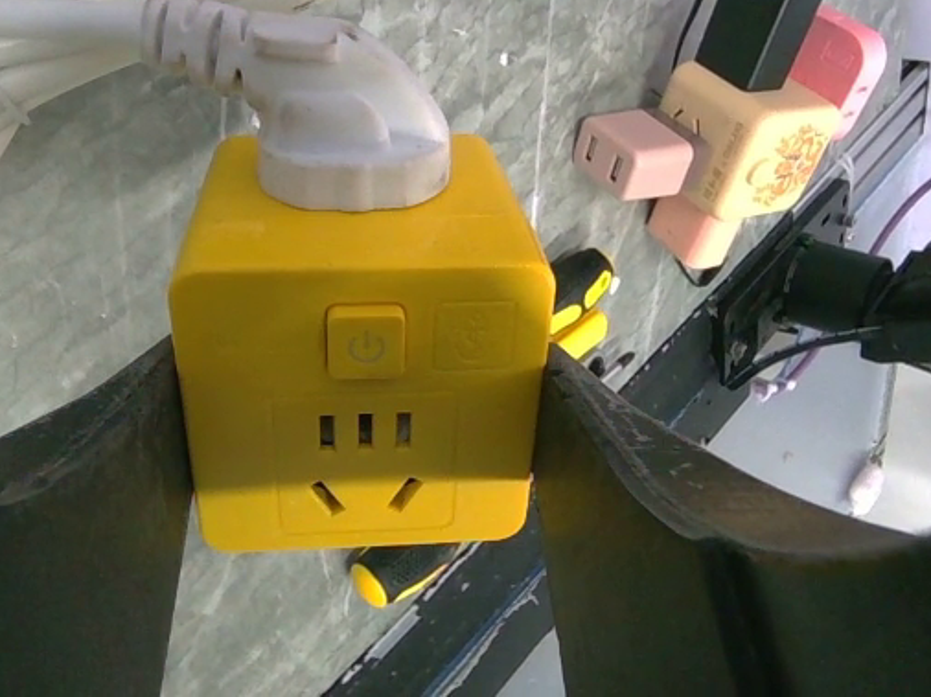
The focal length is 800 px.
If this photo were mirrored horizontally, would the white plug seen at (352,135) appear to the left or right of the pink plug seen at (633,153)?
right
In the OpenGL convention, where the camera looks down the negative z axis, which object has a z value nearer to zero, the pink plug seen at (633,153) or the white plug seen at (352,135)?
the white plug
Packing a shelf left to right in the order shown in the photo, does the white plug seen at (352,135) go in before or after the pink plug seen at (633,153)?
before
